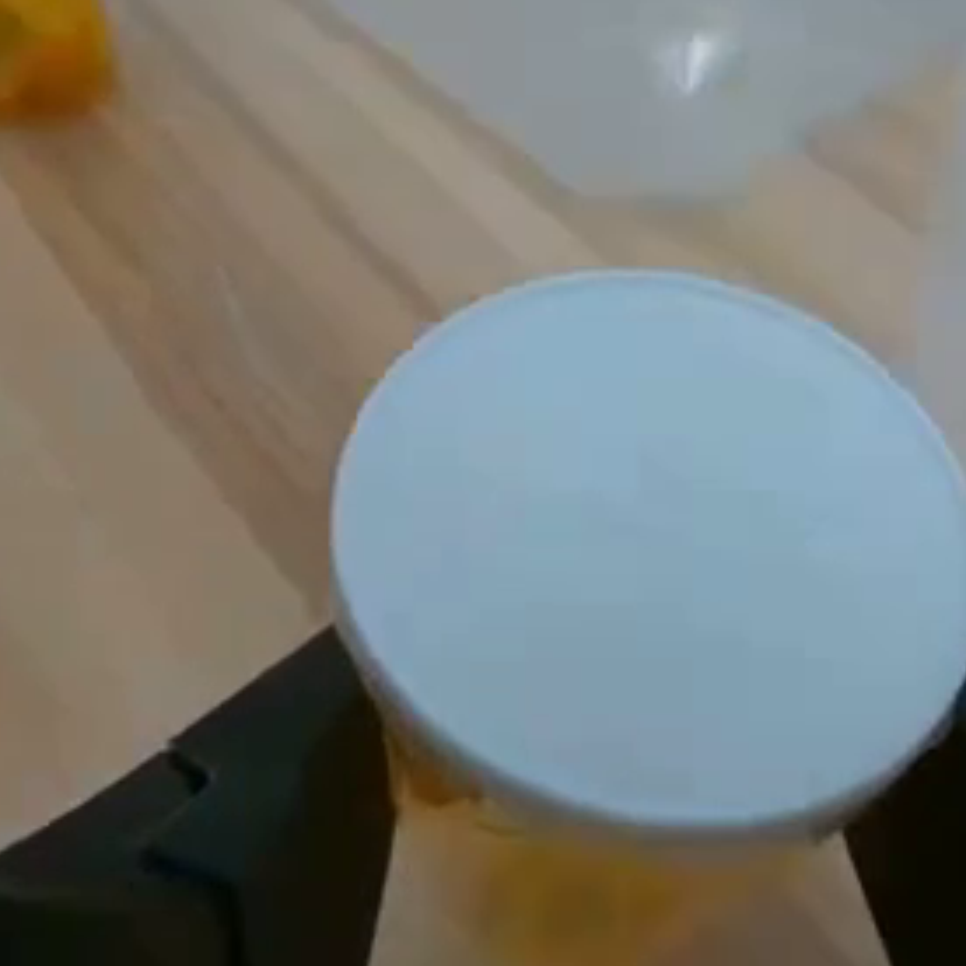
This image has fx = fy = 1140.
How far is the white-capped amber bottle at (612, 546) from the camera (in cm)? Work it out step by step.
Real size ≈ 4.5 cm
Edge pixels: (458, 312), (806, 841)
Size in the image = √((806 − 458)² + (841 − 312)²) = 633 px
Depth = focal length × real size / size in the image = 1140 × 4.5 / 633 = 8.1 cm
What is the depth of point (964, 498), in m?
0.081
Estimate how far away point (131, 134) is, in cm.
24.1
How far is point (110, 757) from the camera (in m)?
0.159
